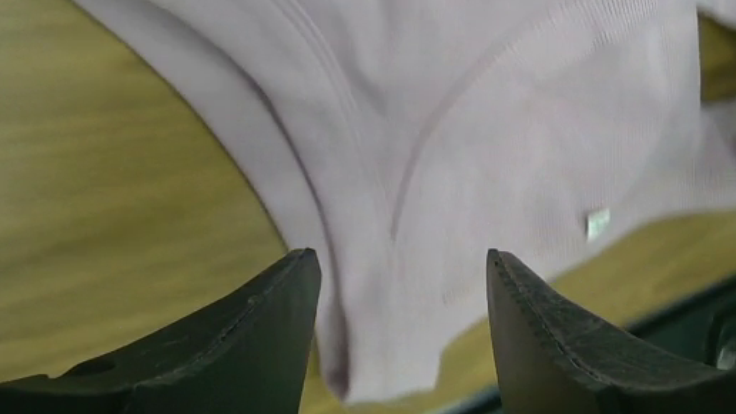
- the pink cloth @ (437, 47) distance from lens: 20.1 cm
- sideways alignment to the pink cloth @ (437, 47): 1.1 cm to the right
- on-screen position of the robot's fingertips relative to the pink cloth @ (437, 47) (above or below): below
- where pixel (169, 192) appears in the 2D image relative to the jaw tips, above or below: above
